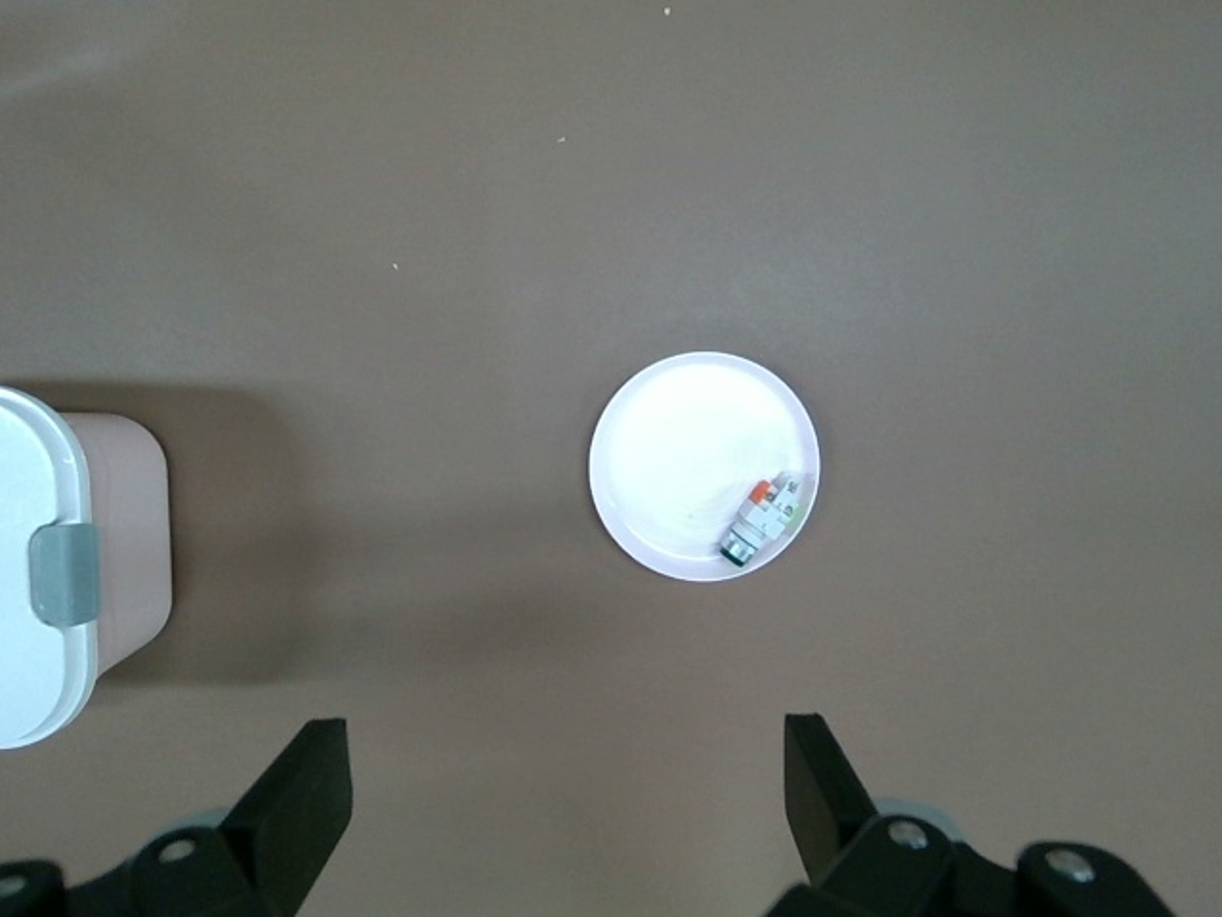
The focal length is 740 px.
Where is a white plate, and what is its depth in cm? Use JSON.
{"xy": [701, 425], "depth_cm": 60.2}
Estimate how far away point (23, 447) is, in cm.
45.7
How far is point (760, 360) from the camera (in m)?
0.602
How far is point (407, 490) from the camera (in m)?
0.613
